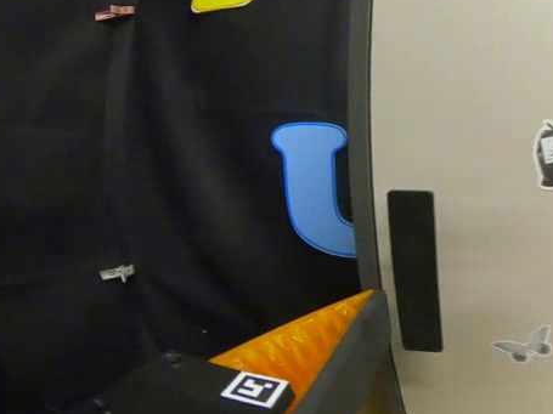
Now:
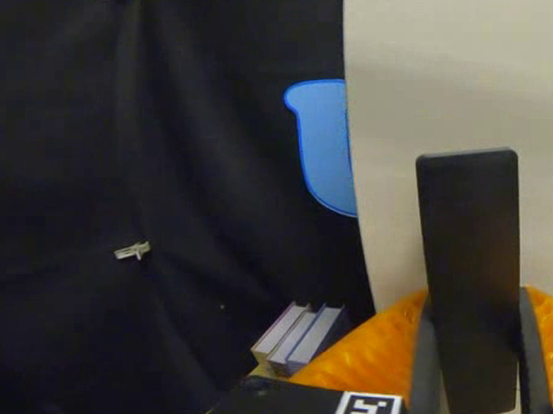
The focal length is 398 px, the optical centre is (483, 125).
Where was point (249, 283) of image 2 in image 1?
[231, 311]
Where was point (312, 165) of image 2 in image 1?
[297, 204]
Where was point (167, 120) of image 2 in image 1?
[155, 149]
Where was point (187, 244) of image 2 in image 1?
[171, 270]
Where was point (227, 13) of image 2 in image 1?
[215, 46]
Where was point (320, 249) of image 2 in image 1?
[300, 282]
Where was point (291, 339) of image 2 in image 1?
hidden
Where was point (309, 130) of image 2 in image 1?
[295, 170]
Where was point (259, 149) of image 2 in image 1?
[244, 184]
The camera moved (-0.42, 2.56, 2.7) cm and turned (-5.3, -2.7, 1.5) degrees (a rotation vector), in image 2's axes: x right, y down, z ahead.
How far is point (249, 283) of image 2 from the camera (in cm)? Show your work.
In image 1: (231, 311)
Lens distortion: too large to triangulate
Estimated depth ~ 65.2 cm
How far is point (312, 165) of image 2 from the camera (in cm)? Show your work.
In image 1: (297, 204)
Lens distortion: too large to triangulate
Estimated depth ~ 66.1 cm
